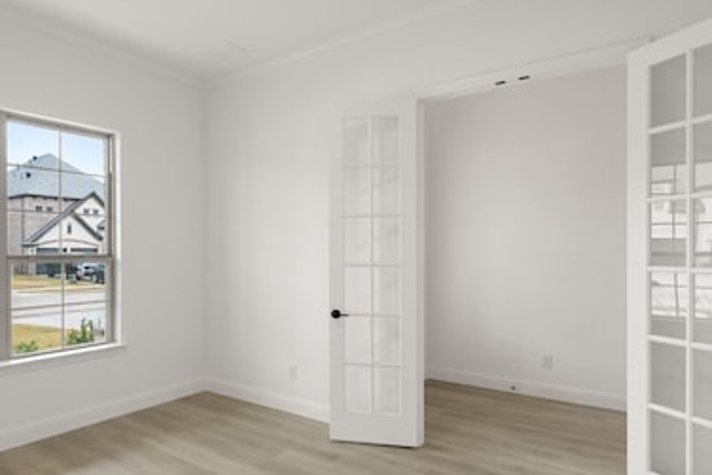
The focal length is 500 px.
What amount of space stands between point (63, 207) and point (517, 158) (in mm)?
4201

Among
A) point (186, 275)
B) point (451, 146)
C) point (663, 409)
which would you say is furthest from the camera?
point (451, 146)

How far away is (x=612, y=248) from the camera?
15.8 feet

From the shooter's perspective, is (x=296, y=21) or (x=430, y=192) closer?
(x=296, y=21)

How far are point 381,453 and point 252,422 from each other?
1.07m

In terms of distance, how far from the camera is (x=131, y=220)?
3.99 m

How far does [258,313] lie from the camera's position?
14.3ft

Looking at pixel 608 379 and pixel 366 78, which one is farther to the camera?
pixel 608 379

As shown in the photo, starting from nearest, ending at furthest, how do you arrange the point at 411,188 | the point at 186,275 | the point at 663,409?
the point at 663,409
the point at 411,188
the point at 186,275

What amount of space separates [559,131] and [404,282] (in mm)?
2519

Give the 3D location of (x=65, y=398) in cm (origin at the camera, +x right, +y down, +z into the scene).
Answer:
(-222, 123, 341)

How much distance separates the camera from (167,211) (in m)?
4.32

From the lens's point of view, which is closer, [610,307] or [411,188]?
[411,188]

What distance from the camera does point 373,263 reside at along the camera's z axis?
3.64m

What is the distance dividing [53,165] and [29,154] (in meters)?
0.20

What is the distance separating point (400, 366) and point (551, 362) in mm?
2078

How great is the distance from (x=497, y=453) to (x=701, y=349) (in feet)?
4.80

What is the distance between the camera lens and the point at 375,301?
3.67 meters

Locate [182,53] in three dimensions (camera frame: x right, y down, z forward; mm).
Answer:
(-1475, -1537, 4025)

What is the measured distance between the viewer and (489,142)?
537 cm

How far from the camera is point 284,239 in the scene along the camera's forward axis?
424cm

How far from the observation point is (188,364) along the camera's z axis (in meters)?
4.47

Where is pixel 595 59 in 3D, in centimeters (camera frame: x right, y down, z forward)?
(132, -101, 316)
